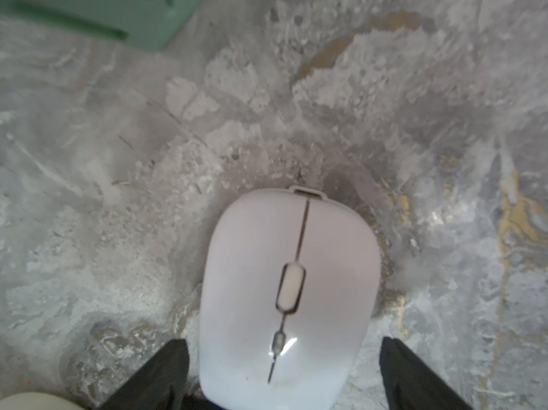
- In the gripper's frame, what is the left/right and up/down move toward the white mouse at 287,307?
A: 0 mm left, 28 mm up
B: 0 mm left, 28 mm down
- A
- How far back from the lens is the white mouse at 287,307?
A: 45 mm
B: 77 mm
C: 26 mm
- B
